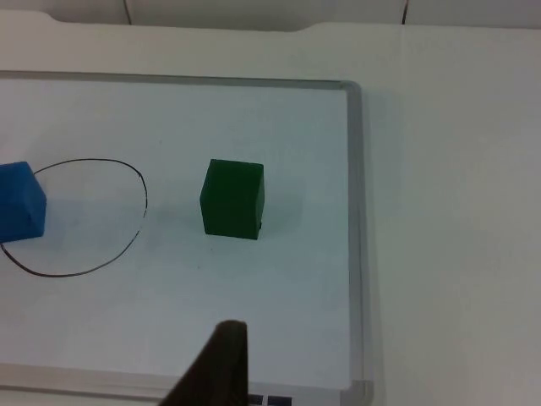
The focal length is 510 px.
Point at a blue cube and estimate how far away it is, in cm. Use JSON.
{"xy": [23, 200], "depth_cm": 44.0}
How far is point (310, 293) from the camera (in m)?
0.433
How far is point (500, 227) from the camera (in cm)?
47.5
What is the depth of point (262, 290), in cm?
43.6
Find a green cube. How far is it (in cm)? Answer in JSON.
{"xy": [232, 199], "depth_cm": 43.7}
